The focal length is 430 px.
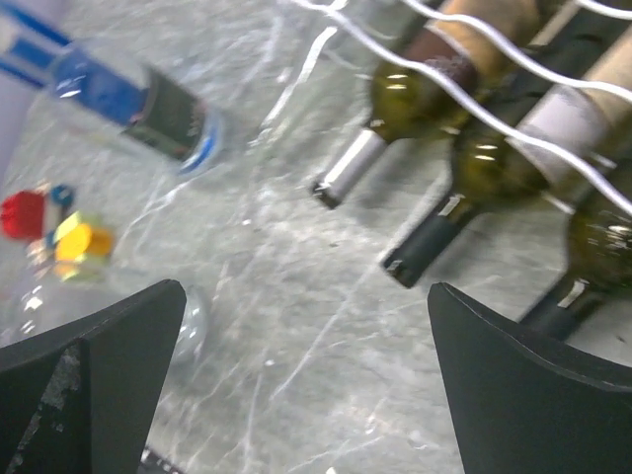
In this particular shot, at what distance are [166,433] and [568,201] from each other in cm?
42.7

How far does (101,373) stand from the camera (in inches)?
3.75

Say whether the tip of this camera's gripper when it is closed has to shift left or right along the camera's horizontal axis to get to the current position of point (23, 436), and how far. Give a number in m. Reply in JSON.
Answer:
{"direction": "left", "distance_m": 0.044}

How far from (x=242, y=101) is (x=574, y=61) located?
1.104 ft

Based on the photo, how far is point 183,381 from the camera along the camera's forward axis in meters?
0.444

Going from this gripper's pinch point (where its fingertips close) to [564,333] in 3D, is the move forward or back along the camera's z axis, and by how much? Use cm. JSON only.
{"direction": "forward", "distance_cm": 10.3}

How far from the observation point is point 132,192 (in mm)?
543

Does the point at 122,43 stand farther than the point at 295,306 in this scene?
Yes

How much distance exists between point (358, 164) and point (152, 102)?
0.204 meters

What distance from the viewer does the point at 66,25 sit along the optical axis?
709 millimetres

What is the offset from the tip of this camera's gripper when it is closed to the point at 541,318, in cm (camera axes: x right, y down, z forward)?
(14.2, 3.2, 10.9)

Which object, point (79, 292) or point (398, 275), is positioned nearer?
point (398, 275)

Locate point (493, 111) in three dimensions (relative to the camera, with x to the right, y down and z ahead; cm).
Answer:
(11.6, -8.2, 27.8)

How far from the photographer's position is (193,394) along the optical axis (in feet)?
1.425

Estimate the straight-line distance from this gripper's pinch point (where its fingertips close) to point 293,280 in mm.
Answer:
258

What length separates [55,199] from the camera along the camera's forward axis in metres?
0.587

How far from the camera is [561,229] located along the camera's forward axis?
308 millimetres

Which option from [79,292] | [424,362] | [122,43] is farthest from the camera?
[122,43]

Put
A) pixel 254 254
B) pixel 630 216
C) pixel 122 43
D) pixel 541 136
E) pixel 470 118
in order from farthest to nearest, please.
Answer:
pixel 122 43 > pixel 254 254 > pixel 470 118 > pixel 541 136 > pixel 630 216

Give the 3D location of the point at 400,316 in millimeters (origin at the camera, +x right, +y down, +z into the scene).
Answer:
(69, 65, 352)

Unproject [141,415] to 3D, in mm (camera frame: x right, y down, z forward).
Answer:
(-48, 49, 117)

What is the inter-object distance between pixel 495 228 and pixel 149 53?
0.509 meters

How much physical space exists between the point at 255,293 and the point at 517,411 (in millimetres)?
356

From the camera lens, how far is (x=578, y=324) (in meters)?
0.251

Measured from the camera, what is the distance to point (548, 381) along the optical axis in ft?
0.230

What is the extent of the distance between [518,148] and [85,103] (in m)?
0.347
